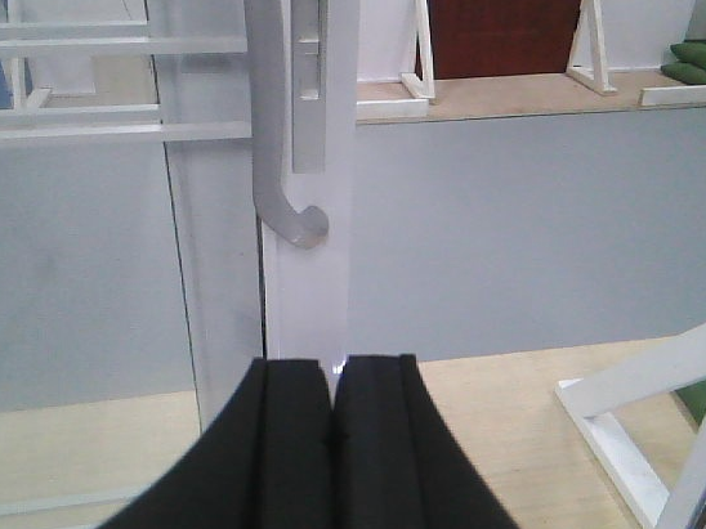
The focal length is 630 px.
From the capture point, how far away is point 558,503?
1203 mm

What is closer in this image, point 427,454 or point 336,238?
point 427,454

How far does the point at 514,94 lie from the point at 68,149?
289.7 cm

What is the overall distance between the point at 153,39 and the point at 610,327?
4.870 ft

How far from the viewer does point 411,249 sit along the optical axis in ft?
6.363

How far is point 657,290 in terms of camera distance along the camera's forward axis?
1.803m

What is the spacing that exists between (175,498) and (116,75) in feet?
1.441

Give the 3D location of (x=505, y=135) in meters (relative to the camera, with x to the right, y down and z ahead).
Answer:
(0.641, -0.541, 2.686)

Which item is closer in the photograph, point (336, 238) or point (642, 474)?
point (336, 238)

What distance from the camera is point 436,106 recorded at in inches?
116.16

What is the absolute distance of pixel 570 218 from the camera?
2.128 metres

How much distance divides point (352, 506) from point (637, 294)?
6.145 ft

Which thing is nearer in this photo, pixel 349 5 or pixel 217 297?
pixel 349 5

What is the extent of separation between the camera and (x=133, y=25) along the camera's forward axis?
0.438 m

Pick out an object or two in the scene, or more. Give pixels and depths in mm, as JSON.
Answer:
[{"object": "door stile", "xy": [309, 281], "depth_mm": 568}, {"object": "handle", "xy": [272, 152], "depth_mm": 439}]

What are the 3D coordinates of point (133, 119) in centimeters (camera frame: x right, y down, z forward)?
(-16.5, -11.0, 47.5)

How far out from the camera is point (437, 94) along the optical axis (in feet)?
10.140

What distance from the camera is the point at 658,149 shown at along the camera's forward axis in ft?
8.474
